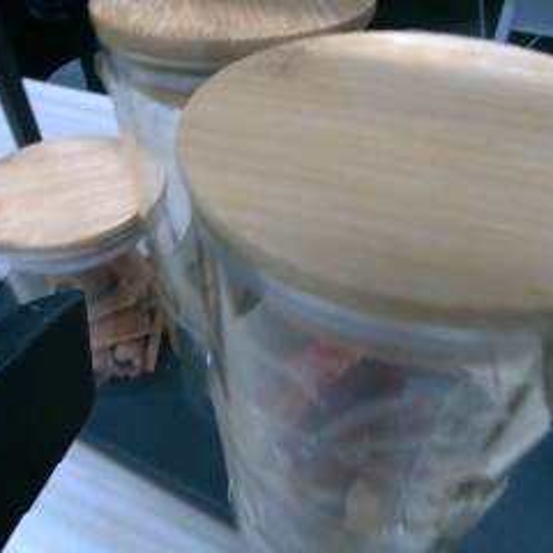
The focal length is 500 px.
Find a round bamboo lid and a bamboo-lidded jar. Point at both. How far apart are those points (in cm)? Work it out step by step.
Round bamboo lid: pixel (210, 31), depth ≈ 9.9 cm
Bamboo-lidded jar: pixel (171, 40), depth ≈ 10.0 cm
Difference across the image ≈ 0.8 cm
Depth difference = 10.0 - 9.9 = 0.1 cm
Total distance = √(difference across the image² + depth difference²) = √(0.8² + 0.1²) = 0.8 cm
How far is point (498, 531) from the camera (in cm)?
17.8
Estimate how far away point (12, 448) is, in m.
0.066
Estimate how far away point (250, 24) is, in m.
0.103
